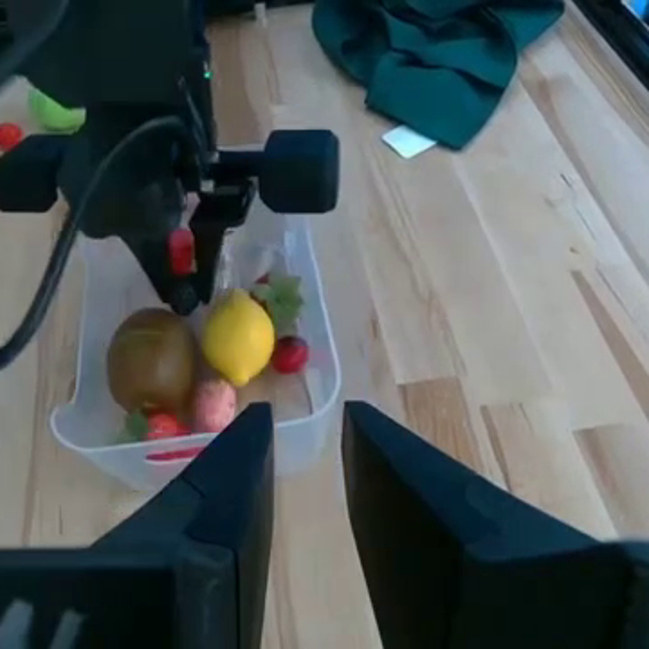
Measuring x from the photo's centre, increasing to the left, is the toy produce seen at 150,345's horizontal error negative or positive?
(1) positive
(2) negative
1
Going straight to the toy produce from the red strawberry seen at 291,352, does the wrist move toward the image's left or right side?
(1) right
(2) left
2
